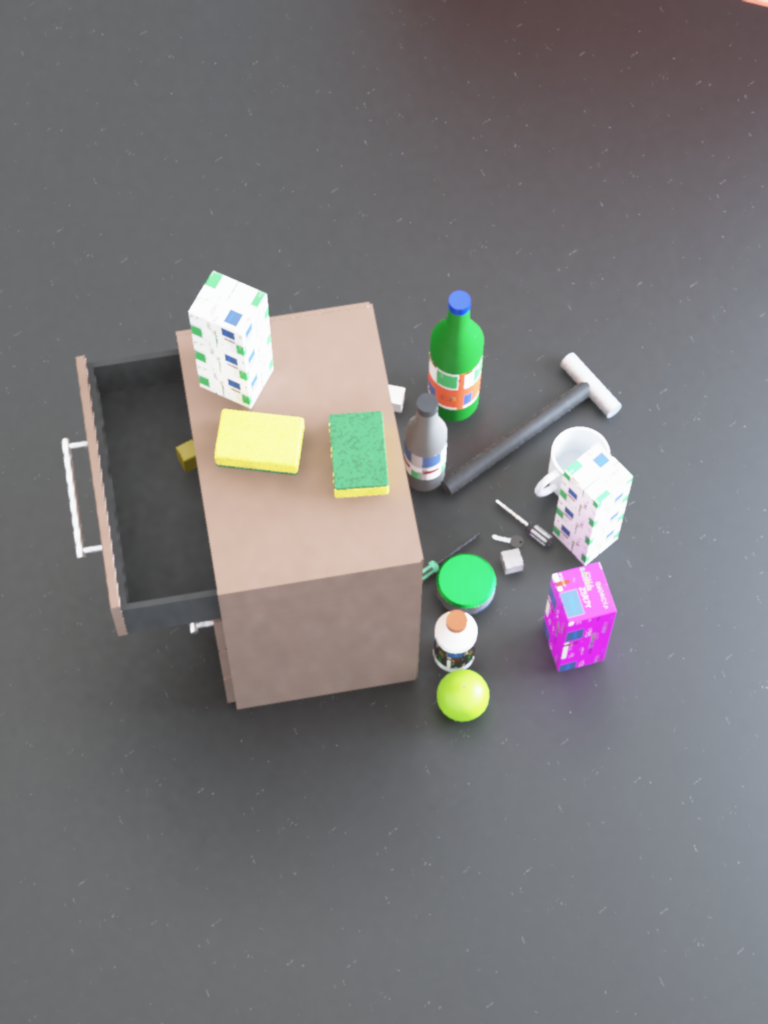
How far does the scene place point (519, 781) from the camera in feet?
10.37

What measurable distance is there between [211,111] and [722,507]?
40.73 inches

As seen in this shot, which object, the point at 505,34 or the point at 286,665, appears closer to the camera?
the point at 286,665

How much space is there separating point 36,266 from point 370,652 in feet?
2.85

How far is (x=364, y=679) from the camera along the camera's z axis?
3.18 metres

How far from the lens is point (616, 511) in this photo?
319.3 cm

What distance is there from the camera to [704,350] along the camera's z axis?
343.8 cm

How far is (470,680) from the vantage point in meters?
3.15

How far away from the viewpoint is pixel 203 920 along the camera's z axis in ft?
10.11

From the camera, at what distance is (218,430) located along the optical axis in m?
2.90

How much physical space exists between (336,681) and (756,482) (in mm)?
700

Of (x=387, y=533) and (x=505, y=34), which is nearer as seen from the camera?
(x=387, y=533)

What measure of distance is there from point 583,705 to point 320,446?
1.966 feet

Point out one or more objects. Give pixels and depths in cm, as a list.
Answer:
- block (187, 455): 295.9 cm
- sponge (358, 454): 285.4 cm

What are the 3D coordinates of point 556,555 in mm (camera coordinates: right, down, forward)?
(251, 63, 3300)

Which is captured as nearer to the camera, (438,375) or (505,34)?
(438,375)

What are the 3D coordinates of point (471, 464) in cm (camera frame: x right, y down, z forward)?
(12.8, -7.0, 333.1)

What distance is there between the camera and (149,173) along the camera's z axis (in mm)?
3562
